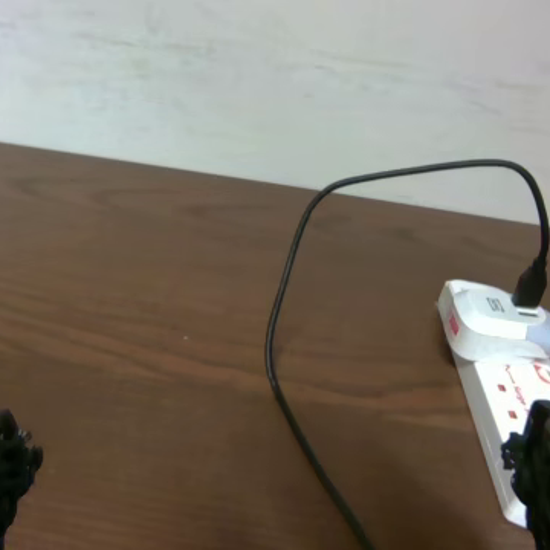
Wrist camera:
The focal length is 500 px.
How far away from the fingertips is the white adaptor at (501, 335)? The distance from the fingertips to the white adaptor at (501, 335) is 0.291 m.
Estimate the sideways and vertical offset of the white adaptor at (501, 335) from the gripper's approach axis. The sideways and vertical offset from the gripper's axis to the white adaptor at (501, 335) is 0.162 m to the right and 0.107 m down.
